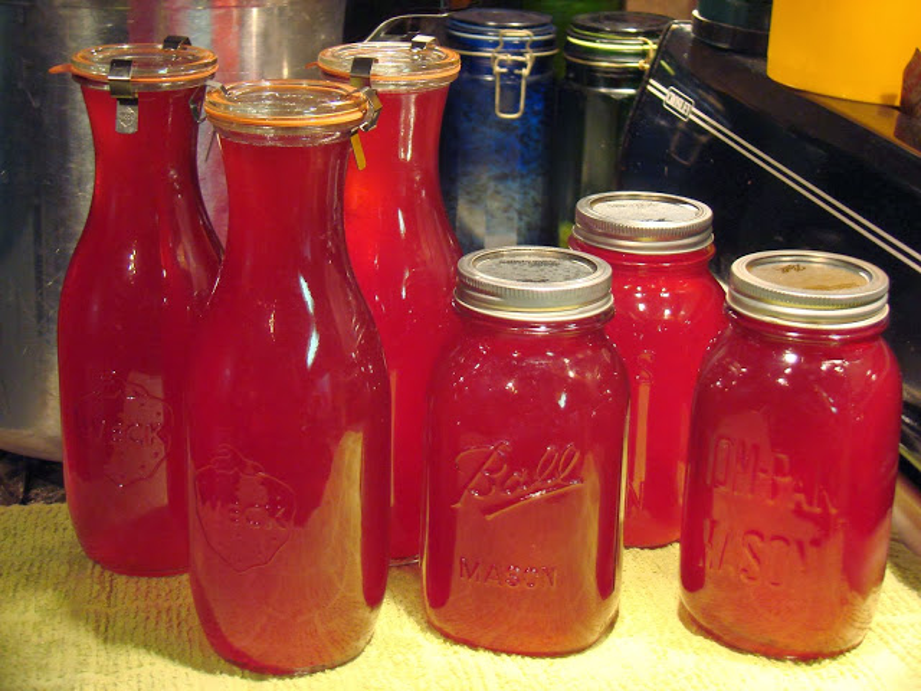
### Quick one: is the tall glass bottle with red liquid at x=287, y=396 under 4 centimeters wide? Yes or no?
no

### For my depth test, please say which of the glass canning jar at x=793, y=458 and the green glass jar at x=599, y=101 is the farther object.
the green glass jar

### I'd like to know the width of the ball mason jar at x=525, y=457. (Unit: cm)
8.5 centimeters

### Any idea how wide the glass canning jar at x=793, y=458 is, in cm?
9.3 centimeters

### Actual length of the weck glass jar lid at x=287, y=105, please. (Unit: cm)
6.9 centimeters

### Do you think the ball mason jar at x=525, y=457 or the tall glass bottle with red liquid at x=287, y=396 is bigger in real life?
the tall glass bottle with red liquid

### How long does the glass canning jar at x=793, y=458 measure from end to end, in cm?
17.9 centimeters

